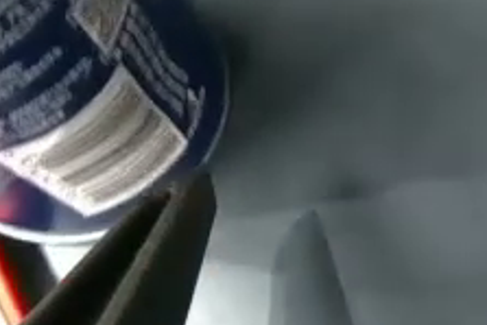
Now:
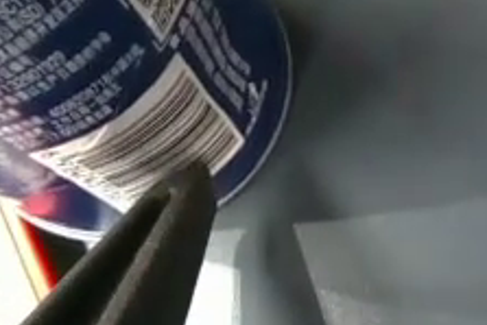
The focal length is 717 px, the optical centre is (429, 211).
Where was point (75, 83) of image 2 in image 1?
[31, 91]
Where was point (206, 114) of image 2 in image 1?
[149, 118]
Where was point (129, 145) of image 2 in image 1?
[82, 146]
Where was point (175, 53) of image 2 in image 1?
[119, 64]
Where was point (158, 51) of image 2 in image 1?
[103, 62]
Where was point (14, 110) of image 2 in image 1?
out of view
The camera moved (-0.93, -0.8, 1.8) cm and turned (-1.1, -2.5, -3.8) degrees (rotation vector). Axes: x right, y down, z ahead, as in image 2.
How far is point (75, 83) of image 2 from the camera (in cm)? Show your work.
Match in image 1: (31, 91)
Lens distortion: small
With the camera's turn undone = (31, 91) rotated by (1.1, 2.5, 3.8) degrees = (79, 55)
Disparity in y = 55 − 83 = -28 px
Pixels from centre = 55 − 211 = -156 px
Depth = (focal length × move down − pixels from centre × move ahead) ÷ disparity = (717 × (-0.8) − (-156) × 1.8) ÷ (-28) = (-573.6 − (-280.8)) ÷ (-28) = -292.8 ÷ (-28) = 10.5 cm
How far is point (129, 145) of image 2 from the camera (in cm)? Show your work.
Match in image 1: (82, 146)
Lens distortion: small
With the camera's turn undone = (82, 146) rotated by (1.1, 2.5, 3.8) degrees = (124, 112)
Disparity in y = 112 − 145 = -33 px
Pixels from centre = 112 − 211 = -99 px
Depth = (focal length × move down − pixels from centre × move ahead) ÷ disparity = (717 × (-0.8) − (-99) × 1.8) ÷ (-33) = (-573.6 − (-178.2)) ÷ (-33) = -395.4 ÷ (-33) = 12.0 cm
